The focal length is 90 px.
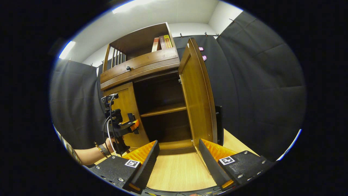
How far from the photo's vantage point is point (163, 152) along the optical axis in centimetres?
56.7

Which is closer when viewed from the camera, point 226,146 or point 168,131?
point 226,146

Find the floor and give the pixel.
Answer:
[179,171]

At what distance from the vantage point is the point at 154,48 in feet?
1.870

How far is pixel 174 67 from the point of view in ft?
1.367

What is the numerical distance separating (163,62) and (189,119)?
36.1cm

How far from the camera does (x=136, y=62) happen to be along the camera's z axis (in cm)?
43.3

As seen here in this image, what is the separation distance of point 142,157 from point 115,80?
532 mm

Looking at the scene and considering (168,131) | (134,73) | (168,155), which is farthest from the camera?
(168,131)

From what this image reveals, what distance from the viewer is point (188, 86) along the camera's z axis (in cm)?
30.2

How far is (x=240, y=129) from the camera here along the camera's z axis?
0.851 m

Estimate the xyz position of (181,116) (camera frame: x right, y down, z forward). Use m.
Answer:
(0.073, 0.188, 0.845)

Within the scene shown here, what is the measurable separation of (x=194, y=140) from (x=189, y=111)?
193 millimetres

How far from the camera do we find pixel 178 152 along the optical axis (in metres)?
0.531

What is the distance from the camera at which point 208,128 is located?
6.90 inches

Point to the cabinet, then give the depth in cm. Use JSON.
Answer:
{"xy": [141, 68], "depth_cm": 43.1}

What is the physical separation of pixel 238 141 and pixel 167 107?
2.027ft

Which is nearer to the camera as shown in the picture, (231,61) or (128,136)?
(128,136)

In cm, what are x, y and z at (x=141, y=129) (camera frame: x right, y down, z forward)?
(-20.3, 20.9, 48.2)
